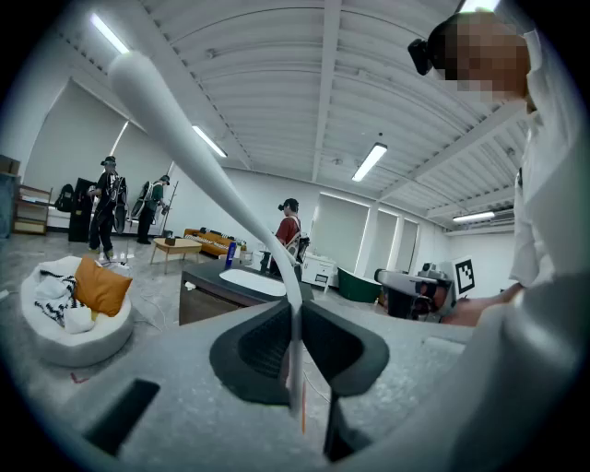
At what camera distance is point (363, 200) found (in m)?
3.895

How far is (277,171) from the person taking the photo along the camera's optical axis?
148.90 inches

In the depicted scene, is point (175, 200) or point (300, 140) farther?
point (175, 200)

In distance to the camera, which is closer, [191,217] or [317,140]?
[317,140]

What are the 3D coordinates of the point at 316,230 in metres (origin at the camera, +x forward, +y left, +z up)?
(3.902, -0.604, 0.085)

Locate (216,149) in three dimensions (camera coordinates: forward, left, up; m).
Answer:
(2.610, 1.775, 1.872)

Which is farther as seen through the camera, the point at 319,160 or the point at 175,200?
the point at 175,200

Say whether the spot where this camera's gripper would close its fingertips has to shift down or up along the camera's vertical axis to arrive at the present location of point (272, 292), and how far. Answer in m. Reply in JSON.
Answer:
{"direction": "down", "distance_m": 0.316}

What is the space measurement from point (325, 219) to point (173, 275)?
3718 mm

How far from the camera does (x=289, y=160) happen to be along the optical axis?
3246 millimetres

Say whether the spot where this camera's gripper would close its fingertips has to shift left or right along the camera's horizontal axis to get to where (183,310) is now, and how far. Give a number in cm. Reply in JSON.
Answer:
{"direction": "left", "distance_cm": 73.7}

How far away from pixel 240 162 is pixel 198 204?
1.917m

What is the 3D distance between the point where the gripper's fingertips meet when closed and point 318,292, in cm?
339.5

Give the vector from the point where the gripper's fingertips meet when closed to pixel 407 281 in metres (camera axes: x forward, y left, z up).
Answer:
(0.079, -0.181, -0.028)

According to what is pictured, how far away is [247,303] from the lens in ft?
2.245

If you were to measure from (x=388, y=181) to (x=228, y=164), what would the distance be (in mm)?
4590

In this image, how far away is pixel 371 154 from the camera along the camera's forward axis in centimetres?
176.7

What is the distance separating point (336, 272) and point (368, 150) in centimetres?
293.2

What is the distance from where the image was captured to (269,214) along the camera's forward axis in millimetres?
3930

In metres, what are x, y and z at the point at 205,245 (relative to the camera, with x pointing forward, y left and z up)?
(3.272, 2.359, -0.333)

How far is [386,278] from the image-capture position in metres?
0.211

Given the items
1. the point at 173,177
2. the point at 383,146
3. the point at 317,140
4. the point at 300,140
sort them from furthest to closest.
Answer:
the point at 173,177, the point at 300,140, the point at 317,140, the point at 383,146

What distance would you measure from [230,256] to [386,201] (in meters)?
4.167

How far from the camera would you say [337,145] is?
2.230 m

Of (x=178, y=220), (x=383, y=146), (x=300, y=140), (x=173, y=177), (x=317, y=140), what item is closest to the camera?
(x=383, y=146)

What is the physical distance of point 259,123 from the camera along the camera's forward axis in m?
2.092

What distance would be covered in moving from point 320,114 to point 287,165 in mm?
2111
